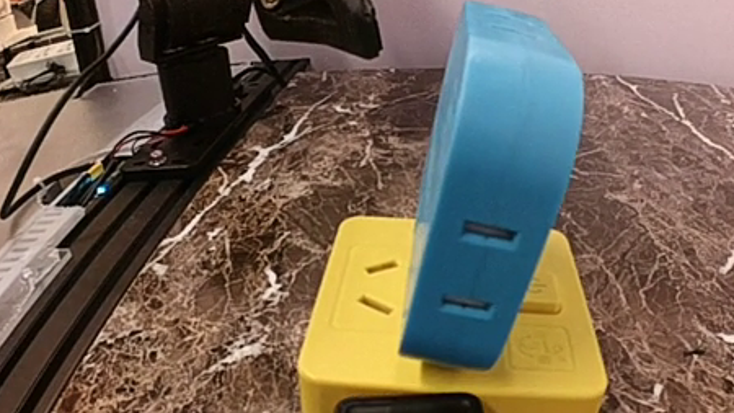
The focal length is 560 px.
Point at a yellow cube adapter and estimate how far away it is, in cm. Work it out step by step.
Pixel: (542, 395)
Edges: (298, 365), (604, 392)
Size in the image = √((604 - 298)² + (392 - 365)²) = 307 px
True size ≈ 5.7 cm
Depth = focal length × true size / size in the image = 560 × 5.7 / 307 = 10.4 cm
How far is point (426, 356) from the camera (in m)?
0.092
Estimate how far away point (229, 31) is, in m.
0.392
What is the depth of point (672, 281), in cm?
26.8
